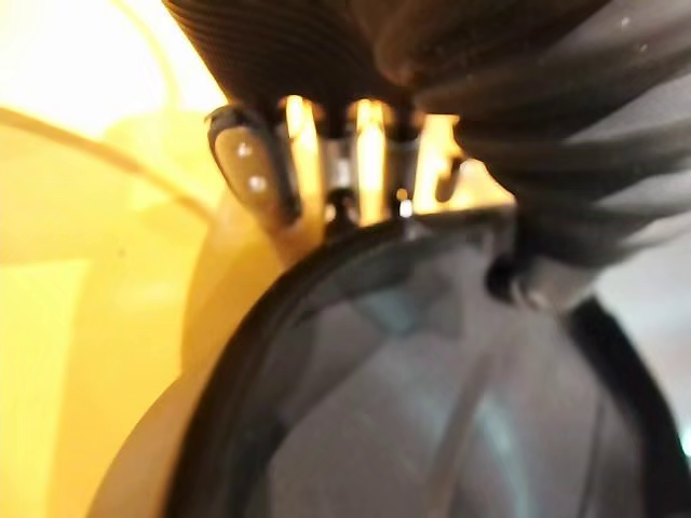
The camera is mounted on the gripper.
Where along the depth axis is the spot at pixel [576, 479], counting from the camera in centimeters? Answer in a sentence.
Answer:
The camera is 11.8 cm from the spot at pixel [576, 479].
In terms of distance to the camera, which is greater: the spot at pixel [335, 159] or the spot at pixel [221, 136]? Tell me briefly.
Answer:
Probably the spot at pixel [335, 159].
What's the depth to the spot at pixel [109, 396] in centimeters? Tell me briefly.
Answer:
About 8.2 cm.
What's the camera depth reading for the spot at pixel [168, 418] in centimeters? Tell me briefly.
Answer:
About 9.5 cm from the camera.
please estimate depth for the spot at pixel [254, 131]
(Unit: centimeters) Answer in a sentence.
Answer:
I'd estimate 7.2 cm.
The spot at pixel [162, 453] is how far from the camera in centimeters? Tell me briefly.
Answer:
Roughly 8.8 cm from the viewpoint.
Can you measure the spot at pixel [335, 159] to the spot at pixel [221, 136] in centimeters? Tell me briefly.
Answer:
Straight line: 3.5 cm.
